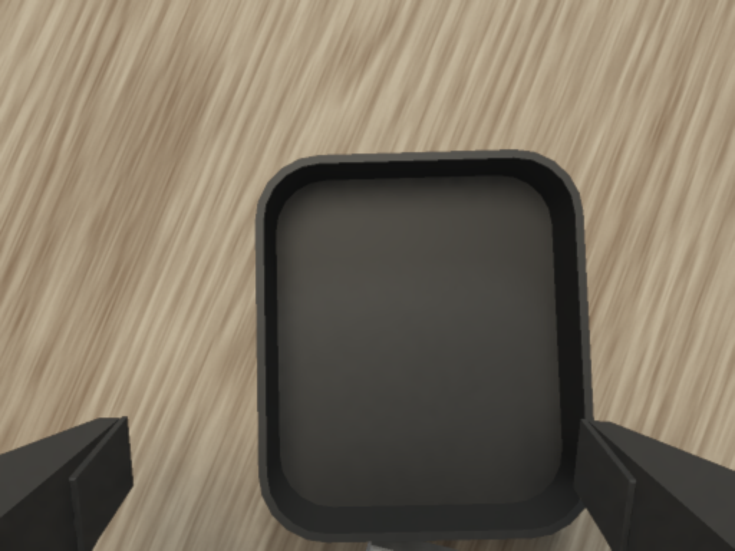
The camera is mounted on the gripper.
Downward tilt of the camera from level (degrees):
86 deg
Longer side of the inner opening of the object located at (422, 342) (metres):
0.082 m
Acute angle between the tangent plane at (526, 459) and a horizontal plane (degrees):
0 deg
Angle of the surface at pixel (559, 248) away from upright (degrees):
1 deg
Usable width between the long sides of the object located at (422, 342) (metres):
0.071 m
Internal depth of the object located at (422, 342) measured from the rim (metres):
0.017 m
